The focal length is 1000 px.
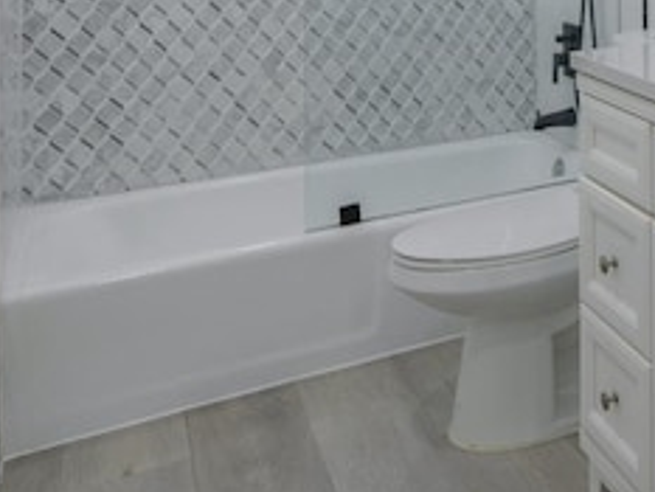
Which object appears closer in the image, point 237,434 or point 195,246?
point 237,434

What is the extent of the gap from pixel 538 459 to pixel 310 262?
0.78m

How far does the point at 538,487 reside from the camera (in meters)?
2.13

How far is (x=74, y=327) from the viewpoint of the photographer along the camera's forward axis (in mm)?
2448

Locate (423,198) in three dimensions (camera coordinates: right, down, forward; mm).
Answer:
(273, -137, 2827)

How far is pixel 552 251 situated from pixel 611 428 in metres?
0.48

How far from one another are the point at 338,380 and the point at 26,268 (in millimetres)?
825

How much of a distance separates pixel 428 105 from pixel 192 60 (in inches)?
30.7

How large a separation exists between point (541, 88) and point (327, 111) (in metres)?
0.67

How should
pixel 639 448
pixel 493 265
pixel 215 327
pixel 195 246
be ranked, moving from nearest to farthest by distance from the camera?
pixel 639 448
pixel 493 265
pixel 215 327
pixel 195 246

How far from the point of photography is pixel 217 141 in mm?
3268

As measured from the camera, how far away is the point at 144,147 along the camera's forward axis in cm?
320

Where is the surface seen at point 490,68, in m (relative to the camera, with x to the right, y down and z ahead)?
(0.50, -0.54, 2.99)

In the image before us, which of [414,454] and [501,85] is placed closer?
[414,454]

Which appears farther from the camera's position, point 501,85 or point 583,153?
point 501,85

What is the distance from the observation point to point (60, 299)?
2.42 m

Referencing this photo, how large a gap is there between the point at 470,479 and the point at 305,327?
68cm

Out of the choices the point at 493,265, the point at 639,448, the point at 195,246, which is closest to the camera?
the point at 639,448

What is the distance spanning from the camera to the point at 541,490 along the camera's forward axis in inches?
83.5

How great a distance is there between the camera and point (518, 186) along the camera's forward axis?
2.88 metres

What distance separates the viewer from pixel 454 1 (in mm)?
2929

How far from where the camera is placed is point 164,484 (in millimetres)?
2280

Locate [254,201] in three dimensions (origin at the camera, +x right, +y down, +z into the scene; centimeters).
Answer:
(-22, -15, 326)
